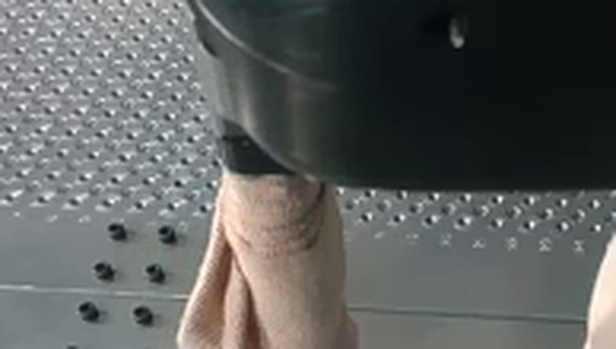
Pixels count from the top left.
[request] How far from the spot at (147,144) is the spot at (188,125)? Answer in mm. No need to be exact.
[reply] Around 31 millimetres.
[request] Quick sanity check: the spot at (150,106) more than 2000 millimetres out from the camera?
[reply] no
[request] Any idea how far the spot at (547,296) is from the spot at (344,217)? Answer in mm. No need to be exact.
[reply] Roughly 136 millimetres in a straight line.
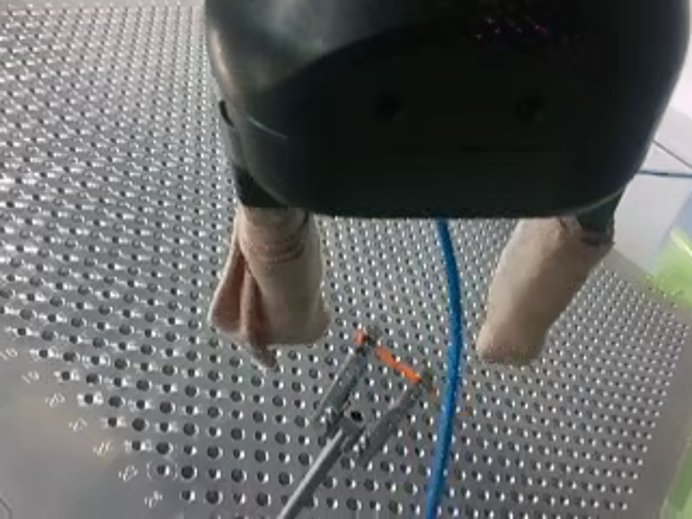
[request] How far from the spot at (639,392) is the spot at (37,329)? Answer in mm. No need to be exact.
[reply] Around 519 millimetres.
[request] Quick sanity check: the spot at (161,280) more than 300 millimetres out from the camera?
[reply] yes
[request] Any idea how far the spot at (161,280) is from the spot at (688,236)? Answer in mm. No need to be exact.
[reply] Roughly 708 millimetres in a straight line.
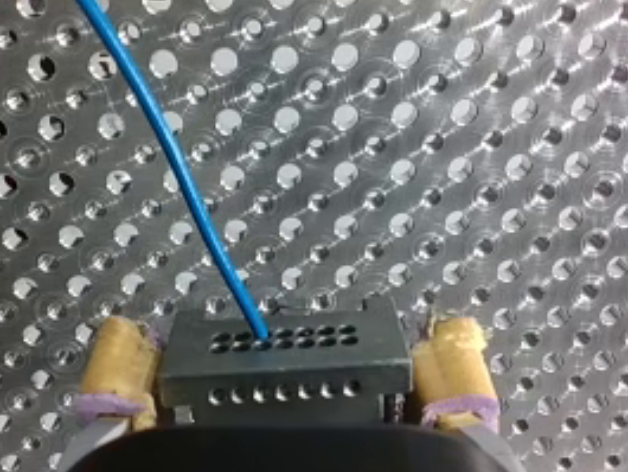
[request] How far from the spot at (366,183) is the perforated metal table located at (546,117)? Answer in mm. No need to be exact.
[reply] Around 69 millimetres.
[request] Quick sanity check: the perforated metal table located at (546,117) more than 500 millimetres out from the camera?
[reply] no
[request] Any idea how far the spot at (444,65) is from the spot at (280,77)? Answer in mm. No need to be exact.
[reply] Roughly 57 millimetres in a straight line.
